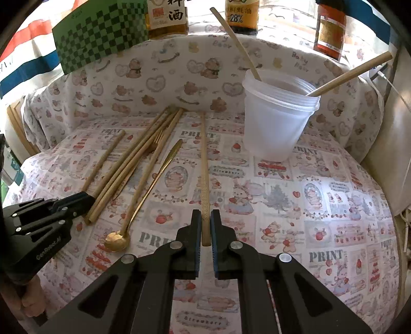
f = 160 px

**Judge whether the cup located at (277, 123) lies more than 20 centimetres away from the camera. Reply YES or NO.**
NO.

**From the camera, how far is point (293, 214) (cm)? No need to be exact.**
About 15 centimetres.

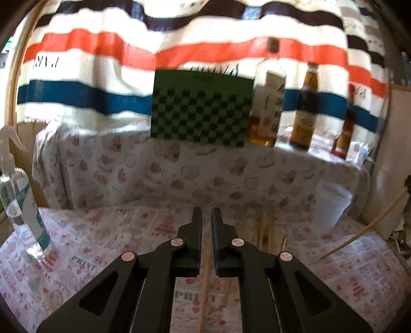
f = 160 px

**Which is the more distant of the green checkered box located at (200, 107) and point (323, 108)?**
Point (323, 108).

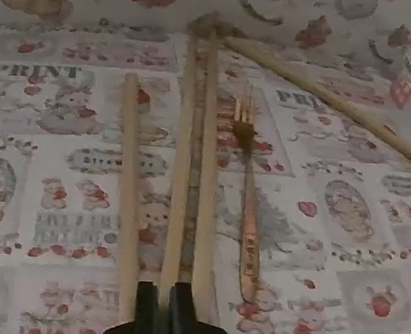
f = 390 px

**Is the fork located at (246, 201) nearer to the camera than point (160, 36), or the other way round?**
The fork located at (246, 201).

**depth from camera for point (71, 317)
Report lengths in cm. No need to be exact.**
About 12 centimetres.

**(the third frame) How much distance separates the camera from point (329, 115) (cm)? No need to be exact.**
About 25 centimetres.

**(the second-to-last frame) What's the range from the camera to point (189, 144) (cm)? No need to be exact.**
About 30 centimetres.

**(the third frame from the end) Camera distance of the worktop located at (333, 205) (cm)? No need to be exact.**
About 15 centimetres.

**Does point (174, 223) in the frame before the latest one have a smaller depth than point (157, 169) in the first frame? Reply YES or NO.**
NO.

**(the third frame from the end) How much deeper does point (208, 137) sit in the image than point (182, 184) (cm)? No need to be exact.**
About 5 centimetres.

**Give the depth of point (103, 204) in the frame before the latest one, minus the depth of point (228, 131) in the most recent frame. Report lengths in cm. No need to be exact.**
15 centimetres.

